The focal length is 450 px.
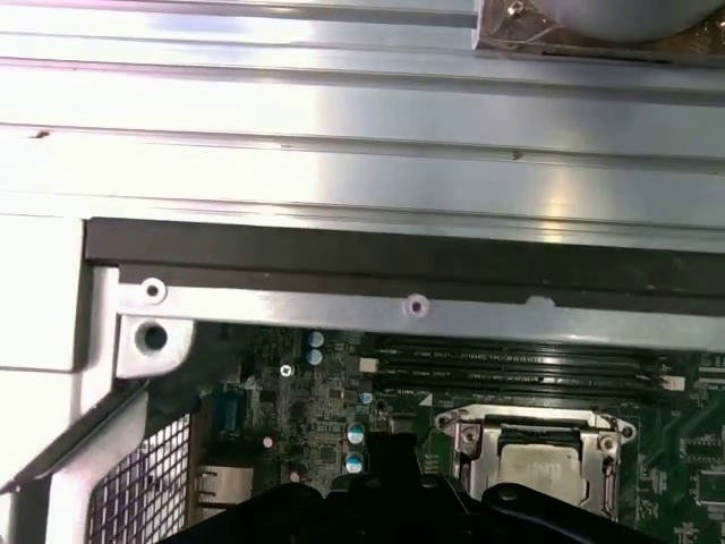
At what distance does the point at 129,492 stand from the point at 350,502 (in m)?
0.087

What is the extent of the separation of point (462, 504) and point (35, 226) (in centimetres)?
10.7

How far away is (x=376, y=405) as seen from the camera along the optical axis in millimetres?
231

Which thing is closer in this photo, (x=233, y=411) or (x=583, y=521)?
(x=583, y=521)

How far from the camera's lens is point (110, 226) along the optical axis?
0.083 metres

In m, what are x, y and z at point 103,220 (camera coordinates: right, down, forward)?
(-0.048, -0.011, 0.083)

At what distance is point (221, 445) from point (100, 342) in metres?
0.153

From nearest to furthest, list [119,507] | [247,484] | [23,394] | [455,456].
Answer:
[23,394] → [119,507] → [247,484] → [455,456]

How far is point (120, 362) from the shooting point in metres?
0.086

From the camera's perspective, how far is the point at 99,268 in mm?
86

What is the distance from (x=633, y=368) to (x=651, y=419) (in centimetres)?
2.9

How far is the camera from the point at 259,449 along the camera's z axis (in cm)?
22.2

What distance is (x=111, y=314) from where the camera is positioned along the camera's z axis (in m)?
0.085

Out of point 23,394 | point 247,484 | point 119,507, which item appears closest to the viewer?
point 23,394

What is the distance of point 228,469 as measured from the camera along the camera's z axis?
0.201 metres

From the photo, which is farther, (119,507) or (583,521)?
(119,507)

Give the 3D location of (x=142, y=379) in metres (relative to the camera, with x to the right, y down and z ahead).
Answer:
(-0.043, 0.020, 0.088)

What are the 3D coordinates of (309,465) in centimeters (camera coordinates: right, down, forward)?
(-2.6, 9.7, 23.0)

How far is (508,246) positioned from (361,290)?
28 millimetres

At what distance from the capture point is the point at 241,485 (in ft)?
0.662

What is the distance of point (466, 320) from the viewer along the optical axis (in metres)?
0.084

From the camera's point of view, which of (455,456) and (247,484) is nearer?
(247,484)
